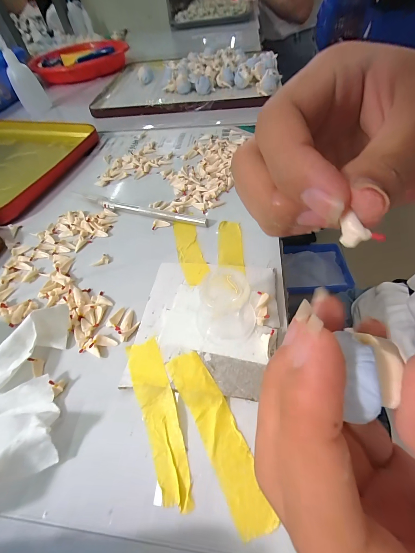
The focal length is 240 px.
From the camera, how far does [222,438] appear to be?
124 mm

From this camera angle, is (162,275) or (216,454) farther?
(162,275)

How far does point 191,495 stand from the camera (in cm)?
11.3

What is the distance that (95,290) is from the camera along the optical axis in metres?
0.19

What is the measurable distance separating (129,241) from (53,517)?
17.9cm

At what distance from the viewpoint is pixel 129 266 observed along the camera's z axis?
199 mm

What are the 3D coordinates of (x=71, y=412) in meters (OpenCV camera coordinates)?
(-0.078, 0.078, 0.138)

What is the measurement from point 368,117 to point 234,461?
0.16 m

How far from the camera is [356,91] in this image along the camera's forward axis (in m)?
0.09

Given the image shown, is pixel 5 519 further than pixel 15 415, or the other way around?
pixel 15 415

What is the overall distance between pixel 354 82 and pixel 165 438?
178mm

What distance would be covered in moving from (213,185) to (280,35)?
3.763 ft

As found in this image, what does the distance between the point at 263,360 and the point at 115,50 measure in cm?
69.1

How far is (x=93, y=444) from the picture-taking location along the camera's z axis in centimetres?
13.0

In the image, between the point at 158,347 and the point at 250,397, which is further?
the point at 158,347

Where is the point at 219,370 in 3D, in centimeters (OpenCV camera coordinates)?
(0.7, 5.5, 14.1)

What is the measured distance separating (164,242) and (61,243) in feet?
0.30

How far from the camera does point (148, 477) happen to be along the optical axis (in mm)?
119

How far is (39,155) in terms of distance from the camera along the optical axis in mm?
362

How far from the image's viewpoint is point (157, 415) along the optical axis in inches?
5.21

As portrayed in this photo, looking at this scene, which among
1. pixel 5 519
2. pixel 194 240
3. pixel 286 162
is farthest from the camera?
pixel 194 240

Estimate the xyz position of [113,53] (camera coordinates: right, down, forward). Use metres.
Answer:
(-0.199, -0.474, 0.512)

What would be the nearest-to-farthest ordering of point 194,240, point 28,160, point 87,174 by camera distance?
1. point 194,240
2. point 87,174
3. point 28,160
